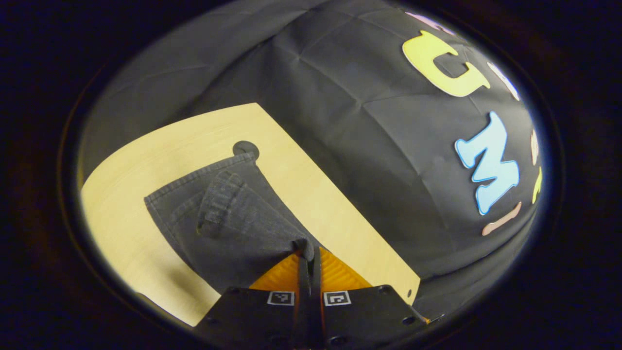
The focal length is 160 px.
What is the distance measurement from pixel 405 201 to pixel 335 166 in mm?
314

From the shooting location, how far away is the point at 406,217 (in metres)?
0.512

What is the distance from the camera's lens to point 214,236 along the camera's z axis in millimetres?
171

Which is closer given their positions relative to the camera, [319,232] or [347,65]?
[319,232]

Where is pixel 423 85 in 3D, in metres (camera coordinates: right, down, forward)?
(0.383, -0.357, 0.329)

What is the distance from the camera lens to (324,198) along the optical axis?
0.416 meters

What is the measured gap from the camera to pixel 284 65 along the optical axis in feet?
1.824

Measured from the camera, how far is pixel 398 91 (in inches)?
15.35

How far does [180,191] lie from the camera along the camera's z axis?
0.603 feet

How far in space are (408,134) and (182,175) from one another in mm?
624

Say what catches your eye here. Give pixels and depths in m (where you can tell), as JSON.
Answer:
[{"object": "black cloth wall", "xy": [350, 97], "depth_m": 0.488}, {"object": "dark jeans", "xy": [228, 223]}, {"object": "pale wooden table", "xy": [320, 204], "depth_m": 0.395}]

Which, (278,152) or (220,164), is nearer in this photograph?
(220,164)

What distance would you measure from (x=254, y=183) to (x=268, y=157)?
0.115 metres

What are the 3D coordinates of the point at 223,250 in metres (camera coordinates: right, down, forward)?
(-0.118, 0.112, 0.167)

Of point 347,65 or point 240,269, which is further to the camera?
point 347,65

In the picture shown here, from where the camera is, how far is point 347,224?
1.340ft

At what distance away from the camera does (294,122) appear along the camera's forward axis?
63.5 cm

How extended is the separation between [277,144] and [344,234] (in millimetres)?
334
